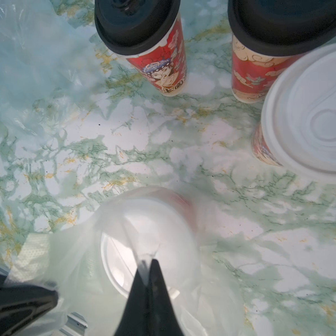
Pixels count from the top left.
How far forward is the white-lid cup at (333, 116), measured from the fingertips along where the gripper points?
6 cm.

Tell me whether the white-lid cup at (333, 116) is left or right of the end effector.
Right.

